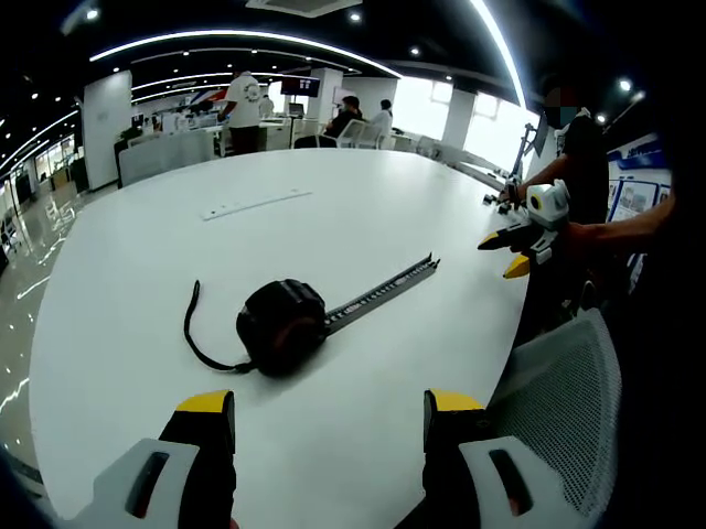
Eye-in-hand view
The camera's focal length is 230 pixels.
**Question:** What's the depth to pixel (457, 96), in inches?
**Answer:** It's roughly 135.7 inches from the lens.

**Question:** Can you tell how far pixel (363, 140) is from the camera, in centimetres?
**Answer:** Estimated at 297.7 centimetres.

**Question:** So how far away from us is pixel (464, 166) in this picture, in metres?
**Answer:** I'd estimate 2.531 metres.

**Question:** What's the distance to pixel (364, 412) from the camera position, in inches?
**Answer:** Depth: 8.1 inches.

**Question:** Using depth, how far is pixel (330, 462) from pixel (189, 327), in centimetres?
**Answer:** It's about 22.0 centimetres.

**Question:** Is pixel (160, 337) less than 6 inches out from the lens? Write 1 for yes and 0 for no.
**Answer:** 0

